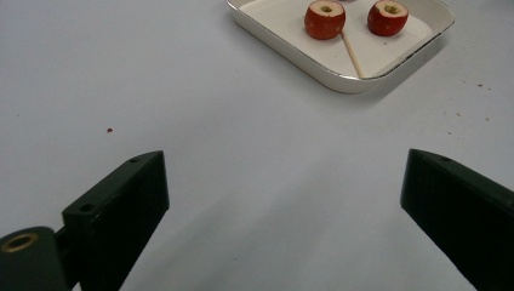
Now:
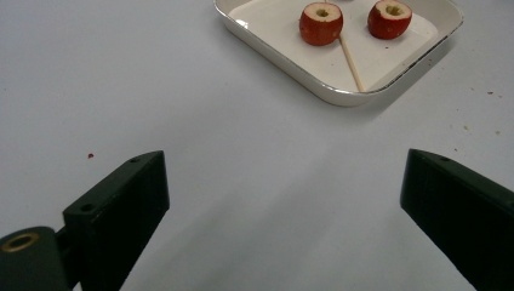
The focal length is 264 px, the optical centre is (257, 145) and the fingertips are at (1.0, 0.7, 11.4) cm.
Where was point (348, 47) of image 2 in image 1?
[349, 42]
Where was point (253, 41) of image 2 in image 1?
[263, 33]
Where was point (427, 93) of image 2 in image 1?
[423, 84]
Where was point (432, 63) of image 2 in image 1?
[426, 59]
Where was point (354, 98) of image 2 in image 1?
[357, 84]
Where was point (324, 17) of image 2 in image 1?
[328, 13]
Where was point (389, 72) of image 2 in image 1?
[388, 64]
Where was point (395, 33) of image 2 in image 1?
[393, 30]
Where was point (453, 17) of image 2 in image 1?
[446, 18]
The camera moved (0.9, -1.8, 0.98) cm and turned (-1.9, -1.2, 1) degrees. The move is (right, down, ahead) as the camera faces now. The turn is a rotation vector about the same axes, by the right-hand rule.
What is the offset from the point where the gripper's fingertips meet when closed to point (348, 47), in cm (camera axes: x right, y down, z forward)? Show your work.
Match in image 1: (349, 42)
Lens distortion: small
Without the rotation = (349, 42) rotated by (1.9, 1.2, -1) degrees = (355, 29)
Disparity in y = 29 - 47 = -18 px
Pixels from centre = 29 - 145 = -116 px
Depth = (focal length * move down - pixels from centre * move ahead) / disparity = (264 * (-1.8) - (-116) * 0.98) / (-18) = (-475.2 - (-113.68)) / (-18) = -361.52 / (-18) = 20.1 cm
Right of the camera = (x - centre x) * depth / focal length = (348 - 257) * 20.1 / 264 = 6.9 cm
Down from the camera = (y - centre y) * depth / focal length = (47 - 145) * 20.1 / 264 = -7.5 cm
From the fingertips = (right, down, depth) - fingertips = (6.9, -7.5, 20.1) - (1.0, 0.7, 11.4) = (5.9, -8.2, 8.7) cm
Would closing now pinch that exact spot? no
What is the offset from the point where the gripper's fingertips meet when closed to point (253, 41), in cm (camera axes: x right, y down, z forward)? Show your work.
Match in image 1: (263, 33)
Lens distortion: small
Without the rotation = (263, 33) rotated by (1.9, 1.2, -1) degrees = (267, 22)
Disparity in y = 22 - 41 = -19 px
Pixels from centre = 22 - 145 = -123 px
Depth = (focal length * move down - pixels from centre * move ahead) / disparity = (264 * (-1.8) - (-123) * 0.98) / (-19) = (-475.2 - (-120.54)) / (-19) = -354.66 / (-19) = 18.7 cm
Right of the camera = (x - centre x) * depth / focal length = (253 - 257) * 18.7 / 264 = -0.3 cm
Down from the camera = (y - centre y) * depth / focal length = (41 - 145) * 18.7 / 264 = -7.4 cm
From the fingertips = (right, down, depth) - fingertips = (-0.3, -7.4, 18.7) - (1.0, 0.7, 11.4) = (-1.3, -8.1, 7.3) cm
Would closing now pinch that exact spot? no
